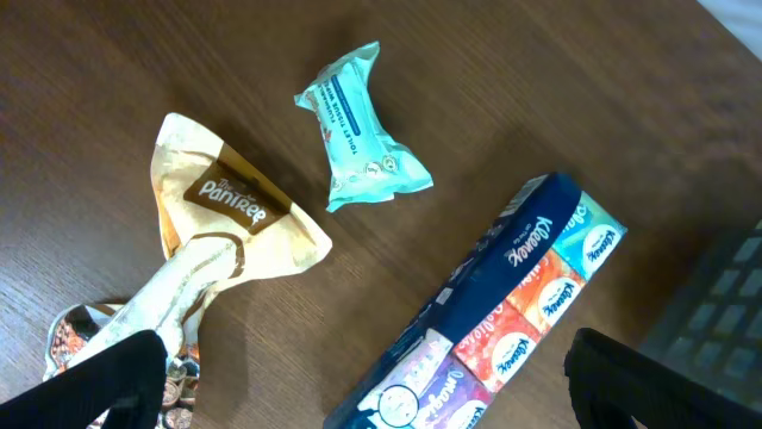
What would the camera-frame (x right, y down, z forward) coordinates of the snack pouch be, in centimetres, if you shifted the origin to the gripper's fingertips?
-22.2, 6.0, 18.0
Estimate the offset from the camera to the teal wipes packet in centimetres, expressed along x right, y down, z forward.
-1.5, -6.3, 28.2
camera frame (x right, y down, z forward): where is the multicolour tissue pack relative to the fingertip point, in centimetres?
8.6, 3.5, 18.0
